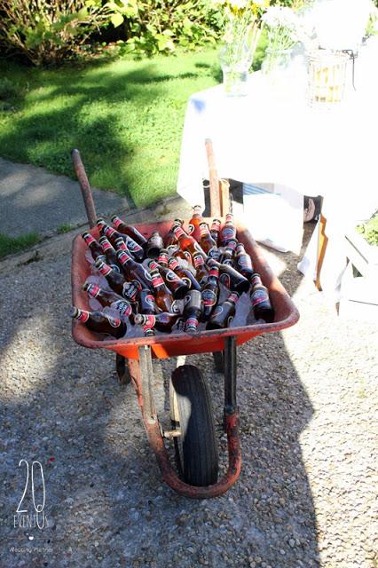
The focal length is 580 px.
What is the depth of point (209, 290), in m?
2.40
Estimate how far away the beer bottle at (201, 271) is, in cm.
260.9
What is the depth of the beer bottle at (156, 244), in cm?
271.1
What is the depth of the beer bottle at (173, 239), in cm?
276.8
